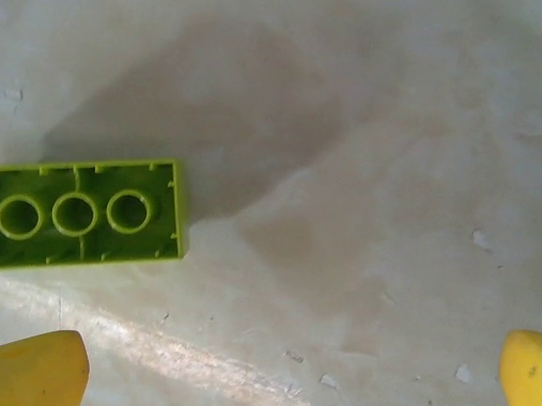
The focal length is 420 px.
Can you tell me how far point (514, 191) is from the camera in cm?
16.3

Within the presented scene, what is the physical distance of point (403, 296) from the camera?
0.534ft

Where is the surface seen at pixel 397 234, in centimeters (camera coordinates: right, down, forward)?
(4.9, 1.2, 16.1)

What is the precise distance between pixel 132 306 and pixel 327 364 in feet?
0.252

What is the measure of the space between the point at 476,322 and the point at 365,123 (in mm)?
92

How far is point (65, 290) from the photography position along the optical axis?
0.153 m

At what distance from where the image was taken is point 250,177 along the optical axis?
15.5 cm

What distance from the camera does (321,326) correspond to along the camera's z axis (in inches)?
6.35

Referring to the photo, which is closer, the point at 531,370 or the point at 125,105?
the point at 531,370

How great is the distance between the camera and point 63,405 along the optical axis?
0.088m

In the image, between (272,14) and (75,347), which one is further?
(272,14)

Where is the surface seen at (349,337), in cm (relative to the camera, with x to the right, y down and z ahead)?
(3.0, 5.2, 16.2)

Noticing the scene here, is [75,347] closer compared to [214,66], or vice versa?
[75,347]

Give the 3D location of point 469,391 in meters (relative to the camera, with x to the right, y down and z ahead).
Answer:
(0.081, 0.077, 0.168)

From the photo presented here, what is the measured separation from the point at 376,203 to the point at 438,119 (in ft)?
0.133

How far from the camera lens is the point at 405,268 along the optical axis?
0.531 feet

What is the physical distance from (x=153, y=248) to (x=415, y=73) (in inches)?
4.51

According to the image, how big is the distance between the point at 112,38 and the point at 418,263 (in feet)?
0.459

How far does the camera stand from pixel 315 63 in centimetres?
15.3

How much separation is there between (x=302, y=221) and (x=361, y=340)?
0.172 feet

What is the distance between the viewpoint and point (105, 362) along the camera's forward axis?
0.513 ft
